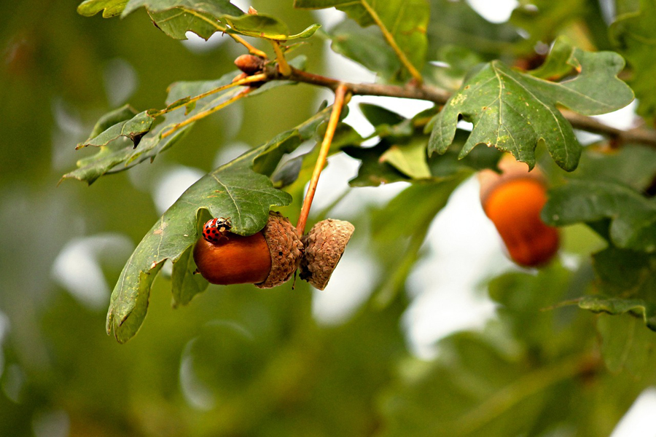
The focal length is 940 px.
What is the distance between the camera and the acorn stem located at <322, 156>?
209 millimeters
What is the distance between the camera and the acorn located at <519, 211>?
288 millimeters
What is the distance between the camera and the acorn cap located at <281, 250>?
202 millimeters
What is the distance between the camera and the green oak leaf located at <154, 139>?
207 millimeters
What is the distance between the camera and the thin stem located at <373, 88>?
232 millimeters
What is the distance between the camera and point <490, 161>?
255 millimeters
